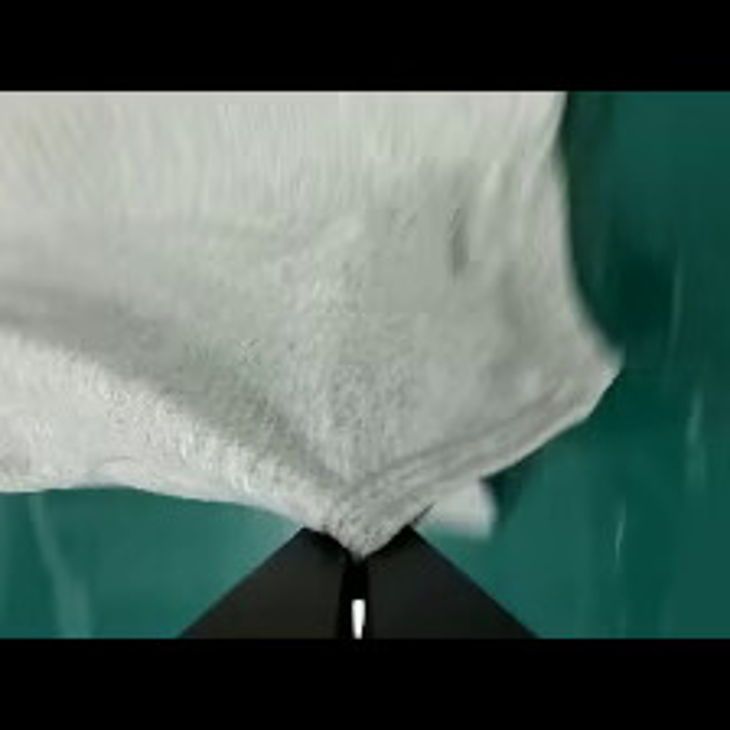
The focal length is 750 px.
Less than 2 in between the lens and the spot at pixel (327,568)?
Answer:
nope
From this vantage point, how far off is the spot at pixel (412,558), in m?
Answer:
0.132 m
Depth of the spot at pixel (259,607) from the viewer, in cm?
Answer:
11.2 cm
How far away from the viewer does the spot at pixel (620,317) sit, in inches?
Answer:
11.4 in
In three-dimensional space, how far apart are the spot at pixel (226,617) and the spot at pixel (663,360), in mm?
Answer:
240 mm
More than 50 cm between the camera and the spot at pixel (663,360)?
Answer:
nope
